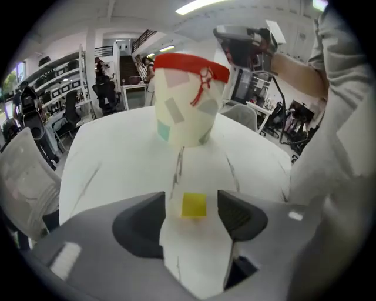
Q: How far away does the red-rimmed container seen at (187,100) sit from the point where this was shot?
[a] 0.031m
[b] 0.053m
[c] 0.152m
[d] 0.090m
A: c
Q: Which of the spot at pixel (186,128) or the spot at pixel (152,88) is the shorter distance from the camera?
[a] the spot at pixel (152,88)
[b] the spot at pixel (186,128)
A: b
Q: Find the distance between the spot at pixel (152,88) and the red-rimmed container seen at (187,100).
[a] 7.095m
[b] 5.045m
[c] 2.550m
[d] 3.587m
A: c
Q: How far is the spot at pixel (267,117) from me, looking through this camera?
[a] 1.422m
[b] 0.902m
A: a
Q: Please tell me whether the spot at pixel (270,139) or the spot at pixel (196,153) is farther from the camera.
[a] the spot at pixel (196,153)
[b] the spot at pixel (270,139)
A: b
